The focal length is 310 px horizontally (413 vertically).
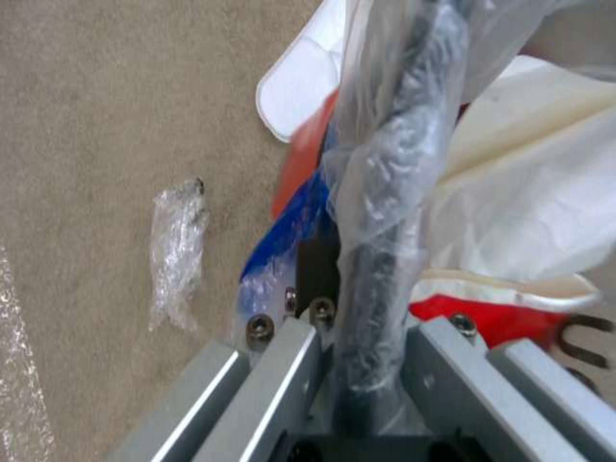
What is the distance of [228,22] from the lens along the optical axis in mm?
451

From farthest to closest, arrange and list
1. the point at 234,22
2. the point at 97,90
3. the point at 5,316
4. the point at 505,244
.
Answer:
1. the point at 234,22
2. the point at 97,90
3. the point at 5,316
4. the point at 505,244

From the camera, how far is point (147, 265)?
395mm

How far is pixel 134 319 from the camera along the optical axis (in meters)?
0.386

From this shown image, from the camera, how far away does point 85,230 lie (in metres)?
0.379

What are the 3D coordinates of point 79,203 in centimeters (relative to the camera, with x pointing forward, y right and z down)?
(37.8, -27.8, -2.2)

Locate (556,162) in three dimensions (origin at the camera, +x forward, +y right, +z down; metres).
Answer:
(0.166, 0.133, -0.027)

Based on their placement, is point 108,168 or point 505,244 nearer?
point 505,244

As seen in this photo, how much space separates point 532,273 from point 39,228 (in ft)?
1.568

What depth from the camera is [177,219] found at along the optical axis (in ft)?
1.275

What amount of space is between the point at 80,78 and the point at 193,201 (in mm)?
183

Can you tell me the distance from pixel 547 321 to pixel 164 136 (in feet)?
1.398

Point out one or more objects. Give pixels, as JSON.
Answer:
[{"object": "clear wrapper", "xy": [176, 257]}]

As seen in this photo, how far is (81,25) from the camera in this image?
15.54 inches

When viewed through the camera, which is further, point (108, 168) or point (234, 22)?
point (234, 22)

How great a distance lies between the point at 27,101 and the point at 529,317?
51.9cm

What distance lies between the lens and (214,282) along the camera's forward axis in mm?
420

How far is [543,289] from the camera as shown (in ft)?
0.559
